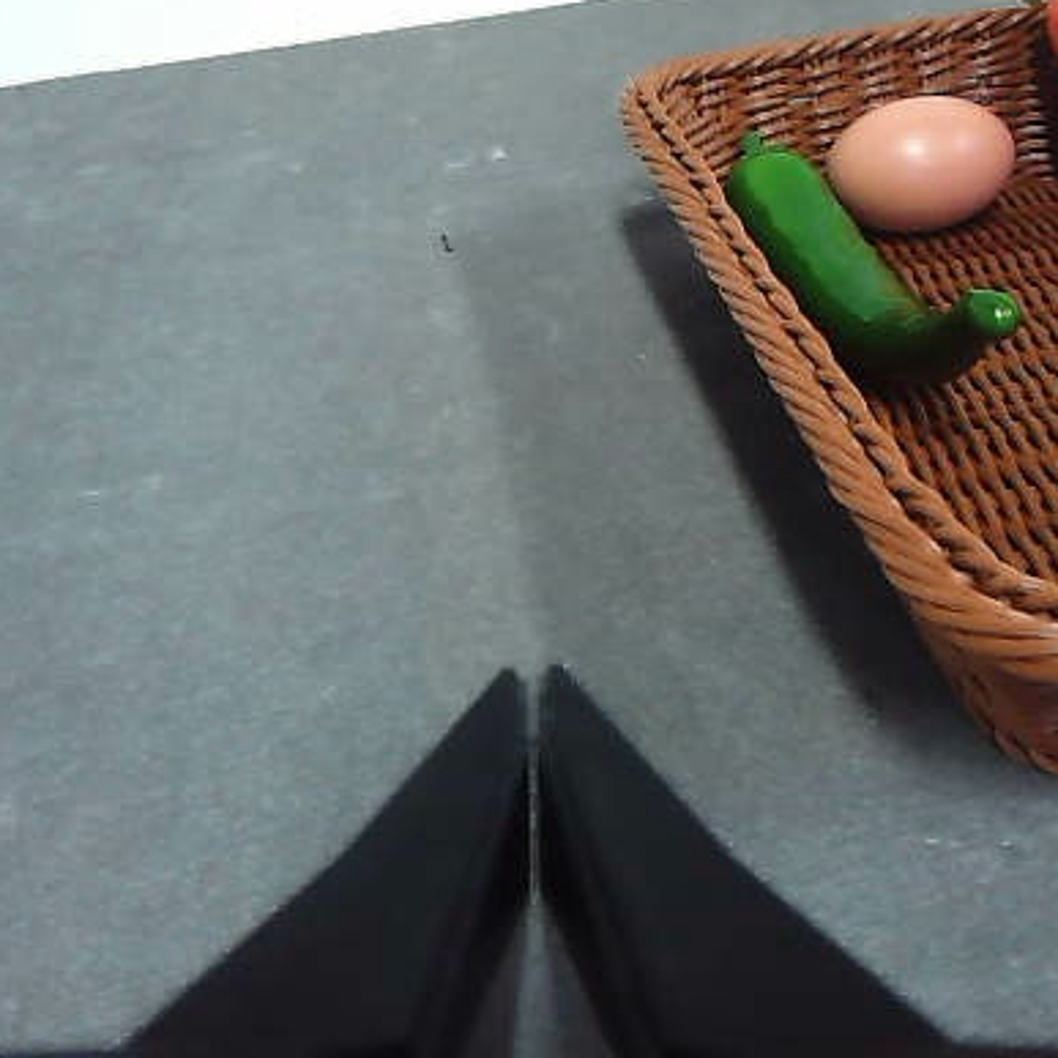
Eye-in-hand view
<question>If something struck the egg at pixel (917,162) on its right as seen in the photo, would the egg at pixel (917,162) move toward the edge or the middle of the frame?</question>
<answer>the middle</answer>
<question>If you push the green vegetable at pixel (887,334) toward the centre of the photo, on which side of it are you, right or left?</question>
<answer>right</answer>
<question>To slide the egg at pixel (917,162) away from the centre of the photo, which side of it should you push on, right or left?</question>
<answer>left</answer>
